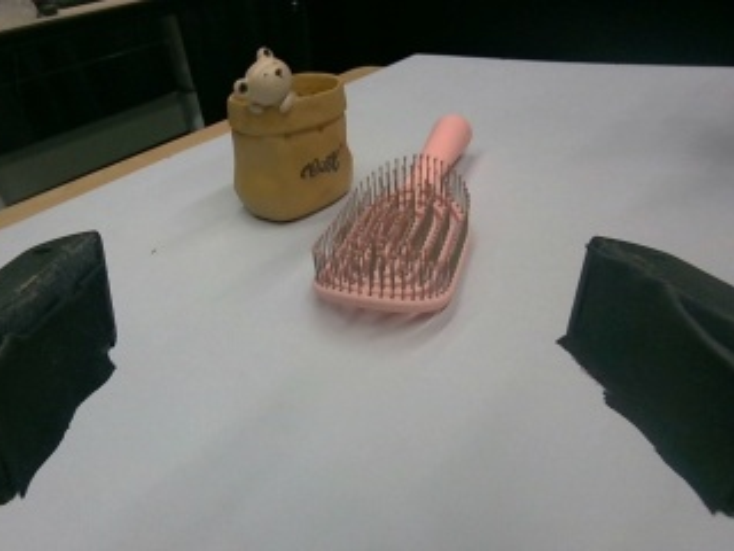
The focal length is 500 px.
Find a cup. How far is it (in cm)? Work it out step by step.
Location: (294, 148)
Edge pixels: (282, 63), (297, 218)
Size in pixels = sqrt((297 - 282)**2 + (218 - 63)**2) = 156 px
Actual size ~ 9.6 cm
Depth = focal length * actual size / size in pixels = 500 * 9.6 / 156 = 30.8 cm
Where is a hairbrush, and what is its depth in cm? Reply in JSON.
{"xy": [402, 230], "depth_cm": 26.3}
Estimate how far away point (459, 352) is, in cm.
21.9
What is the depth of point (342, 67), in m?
1.531
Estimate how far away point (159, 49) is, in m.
1.802
